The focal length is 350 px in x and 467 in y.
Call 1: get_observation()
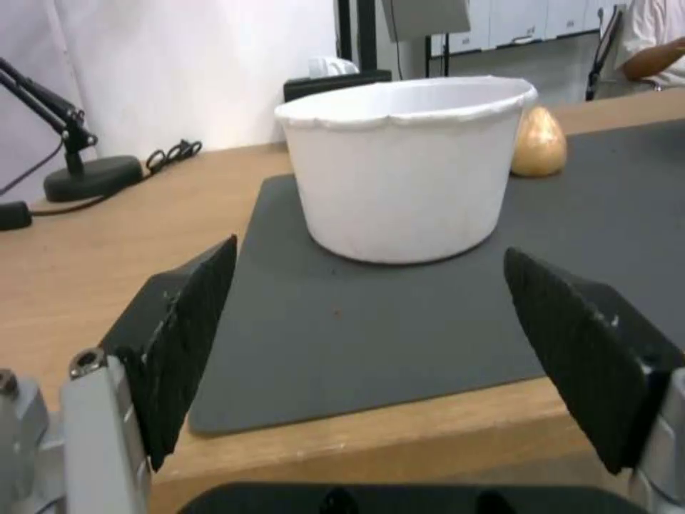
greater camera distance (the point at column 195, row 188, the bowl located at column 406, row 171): the point at column 195, row 188
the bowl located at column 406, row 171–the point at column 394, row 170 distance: 0.3 inches
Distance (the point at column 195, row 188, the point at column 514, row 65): 122.8 inches
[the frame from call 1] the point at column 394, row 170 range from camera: 10.1 inches
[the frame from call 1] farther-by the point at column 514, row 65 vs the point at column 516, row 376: 107.0 inches
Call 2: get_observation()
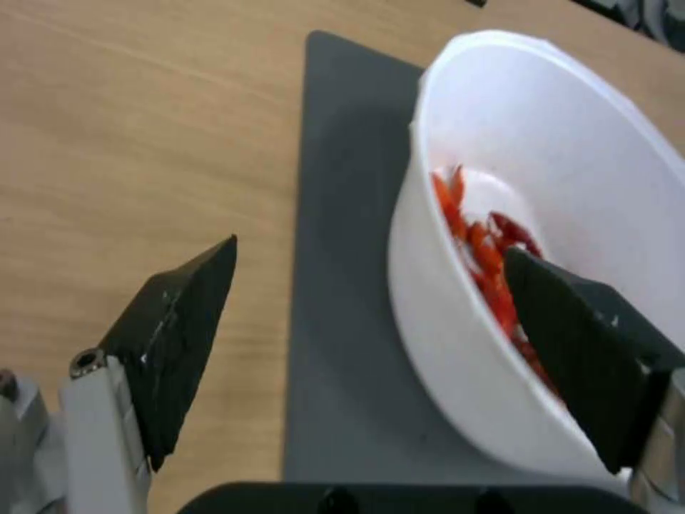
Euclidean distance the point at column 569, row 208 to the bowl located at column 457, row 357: 7.2 inches
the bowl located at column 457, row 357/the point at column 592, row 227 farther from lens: the point at column 592, row 227
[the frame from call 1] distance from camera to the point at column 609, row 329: 3.2 inches
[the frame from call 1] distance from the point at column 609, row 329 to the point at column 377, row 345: 6.1 inches
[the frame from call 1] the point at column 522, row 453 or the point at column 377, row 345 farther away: the point at column 377, row 345
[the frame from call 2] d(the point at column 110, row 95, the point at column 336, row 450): 10.0 inches
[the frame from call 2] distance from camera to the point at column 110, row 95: 10.2 inches
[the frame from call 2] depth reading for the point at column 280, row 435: 8.2 inches
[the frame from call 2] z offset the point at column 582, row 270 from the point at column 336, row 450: 2.9 inches
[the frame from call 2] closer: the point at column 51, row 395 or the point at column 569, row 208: the point at column 51, row 395
